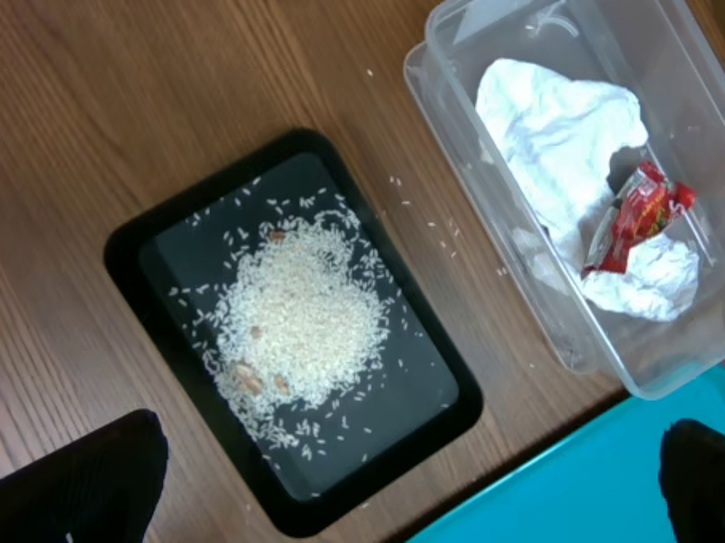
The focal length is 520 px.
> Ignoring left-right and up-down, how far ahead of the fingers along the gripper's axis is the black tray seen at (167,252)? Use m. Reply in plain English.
In the pointing direction, the distance still to close between the jaws and the black tray seen at (167,252) is 0.297 metres.
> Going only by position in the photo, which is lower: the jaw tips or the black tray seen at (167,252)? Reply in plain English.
In the photo, the jaw tips appear lower than the black tray seen at (167,252).
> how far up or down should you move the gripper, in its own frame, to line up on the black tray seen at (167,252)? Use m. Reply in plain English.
The up/down move of the end effector in its own frame that lines it up with the black tray seen at (167,252) is 0.104 metres down.
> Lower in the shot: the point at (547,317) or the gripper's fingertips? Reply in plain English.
The gripper's fingertips are lower in the shot.
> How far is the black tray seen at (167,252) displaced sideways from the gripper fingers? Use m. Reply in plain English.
Centering the tool tip on the black tray seen at (167,252) calls for a sideways translation of 0.198 metres to the left.
